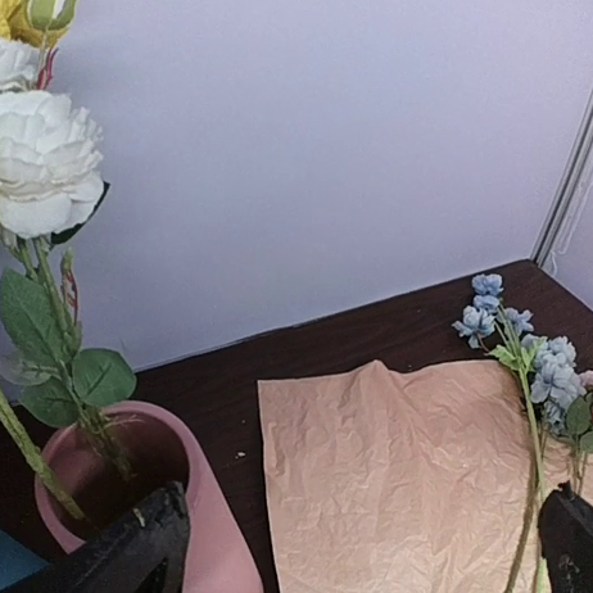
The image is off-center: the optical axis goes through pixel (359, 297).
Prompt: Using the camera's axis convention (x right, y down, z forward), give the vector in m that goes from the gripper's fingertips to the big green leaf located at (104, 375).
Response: (-0.118, -0.016, 0.079)

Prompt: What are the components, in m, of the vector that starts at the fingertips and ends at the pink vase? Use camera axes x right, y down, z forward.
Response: (-0.107, 0.031, 0.114)

